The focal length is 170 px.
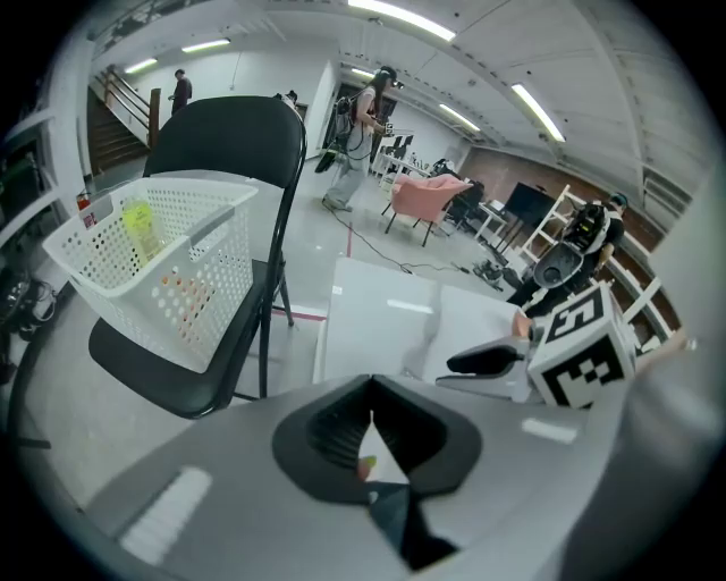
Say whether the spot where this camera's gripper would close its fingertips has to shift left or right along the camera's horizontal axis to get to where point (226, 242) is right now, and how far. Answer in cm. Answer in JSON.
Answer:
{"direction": "left", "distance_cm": 20.3}

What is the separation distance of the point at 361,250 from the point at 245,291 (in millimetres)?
1147

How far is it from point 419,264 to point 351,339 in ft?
4.511

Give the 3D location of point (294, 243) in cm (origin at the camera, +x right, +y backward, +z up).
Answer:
(-54.0, -116.3, 34.2)

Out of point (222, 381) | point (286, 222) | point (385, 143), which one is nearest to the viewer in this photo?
point (222, 381)

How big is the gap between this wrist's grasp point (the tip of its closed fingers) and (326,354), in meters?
0.198

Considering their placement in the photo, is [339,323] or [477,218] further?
[477,218]

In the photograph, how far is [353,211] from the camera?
1.939 m

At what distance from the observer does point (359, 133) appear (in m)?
1.245

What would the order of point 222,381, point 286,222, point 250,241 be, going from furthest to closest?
point 250,241 > point 286,222 > point 222,381

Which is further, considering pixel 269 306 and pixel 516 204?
pixel 516 204

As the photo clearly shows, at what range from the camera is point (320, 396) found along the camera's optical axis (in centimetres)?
7.2

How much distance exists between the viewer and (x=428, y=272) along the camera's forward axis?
59.46 inches

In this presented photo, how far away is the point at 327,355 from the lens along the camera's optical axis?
0.921 feet

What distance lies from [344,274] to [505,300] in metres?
2.251

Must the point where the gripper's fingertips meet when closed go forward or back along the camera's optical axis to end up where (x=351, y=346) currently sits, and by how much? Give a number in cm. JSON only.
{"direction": "forward", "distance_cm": 19.9}

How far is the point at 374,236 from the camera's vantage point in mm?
1652

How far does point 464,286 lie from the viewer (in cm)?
160.6

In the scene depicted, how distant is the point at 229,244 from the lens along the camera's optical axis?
20.2cm

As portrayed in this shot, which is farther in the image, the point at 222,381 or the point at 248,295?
the point at 248,295

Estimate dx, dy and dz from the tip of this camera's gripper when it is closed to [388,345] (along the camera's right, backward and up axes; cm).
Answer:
(3.3, -23.0, -6.0)

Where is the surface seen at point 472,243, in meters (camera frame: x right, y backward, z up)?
(2.100, -3.090, 0.952)

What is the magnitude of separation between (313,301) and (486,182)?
5.774 meters

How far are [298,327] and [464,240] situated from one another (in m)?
3.328

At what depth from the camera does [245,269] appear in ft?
0.915

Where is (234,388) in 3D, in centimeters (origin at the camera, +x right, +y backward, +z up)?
(-23.7, -23.0, -17.4)

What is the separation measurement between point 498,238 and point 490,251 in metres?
0.430
